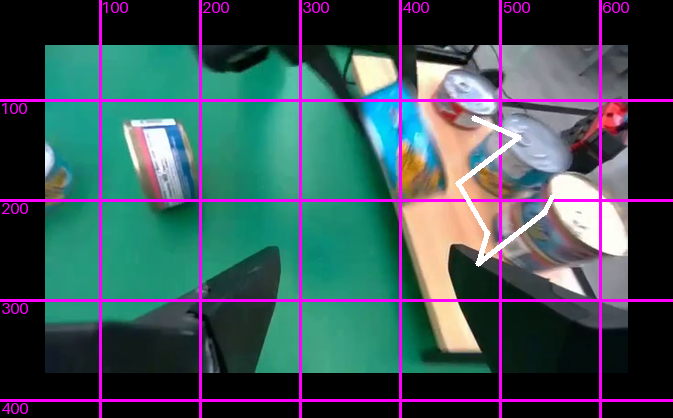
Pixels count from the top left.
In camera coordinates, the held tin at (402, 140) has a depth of 6.7 inches.
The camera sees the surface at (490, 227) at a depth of 13.4 inches.
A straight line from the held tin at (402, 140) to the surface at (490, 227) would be 9.0 inches long.
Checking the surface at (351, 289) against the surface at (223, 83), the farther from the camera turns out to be the surface at (223, 83).
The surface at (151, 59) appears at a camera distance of 15.4 inches.
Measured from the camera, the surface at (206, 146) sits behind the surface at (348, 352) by 2.5 inches.
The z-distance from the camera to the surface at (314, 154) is 15.1 inches.
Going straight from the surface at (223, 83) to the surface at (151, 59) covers 3.8 inches.
